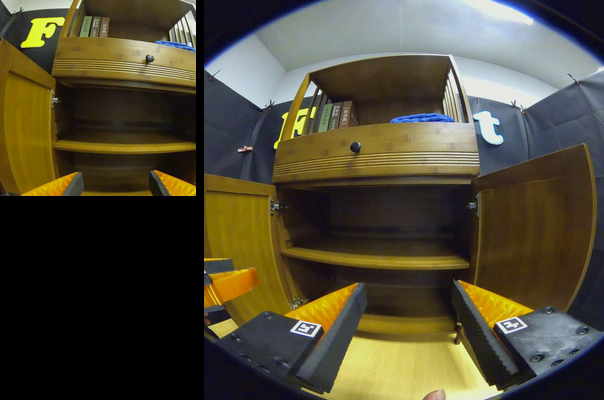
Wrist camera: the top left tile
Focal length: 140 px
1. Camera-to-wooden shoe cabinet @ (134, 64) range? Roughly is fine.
Close to 39cm.
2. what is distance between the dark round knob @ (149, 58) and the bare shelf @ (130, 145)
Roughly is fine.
My estimate is 32cm.
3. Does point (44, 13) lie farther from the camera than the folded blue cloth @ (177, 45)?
Yes
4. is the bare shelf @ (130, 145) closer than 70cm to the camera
Yes
